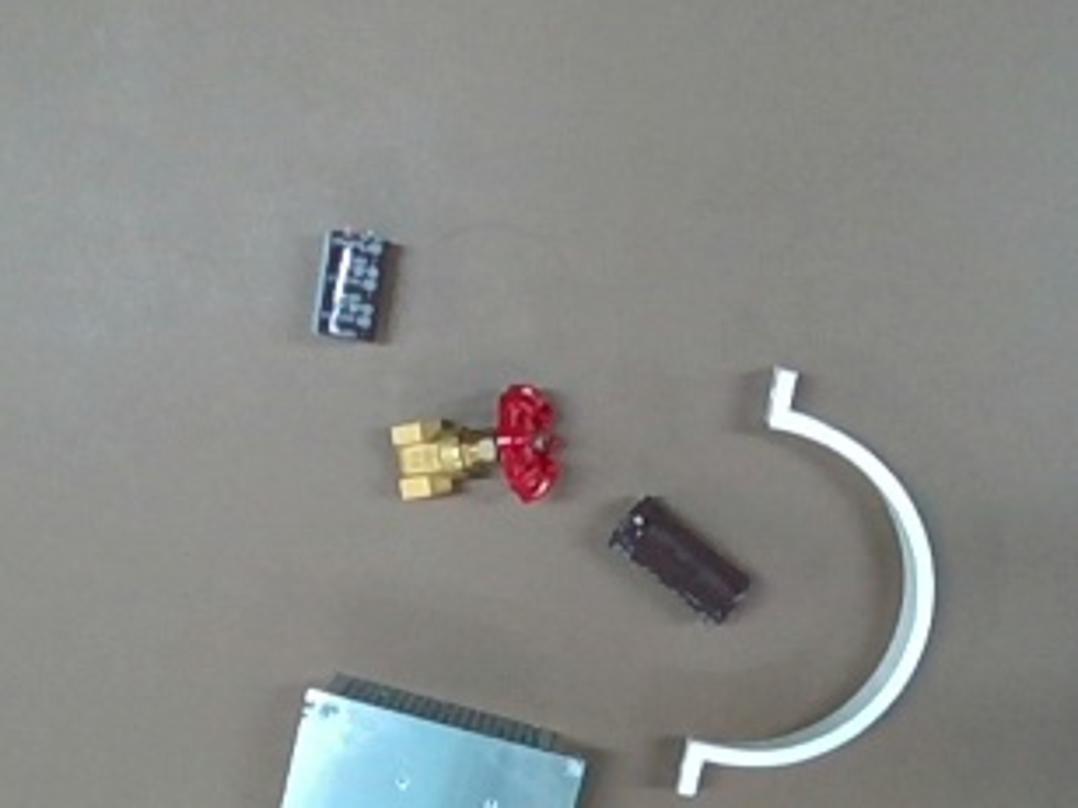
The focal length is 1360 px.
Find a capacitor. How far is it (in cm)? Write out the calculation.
Location: (680, 561)
Edge pixels: (625, 515), (736, 606)
Size in the image = √((736 - 625)² + (606 - 515)²) = 144 px
Actual size ≈ 6.4 cm
Distance from the camera = focal length × actual size / size in the image = 1360 × 6.4 / 144 = 60.4 cm
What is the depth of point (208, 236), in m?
0.625
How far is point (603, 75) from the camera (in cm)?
60.0
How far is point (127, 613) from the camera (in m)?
0.654
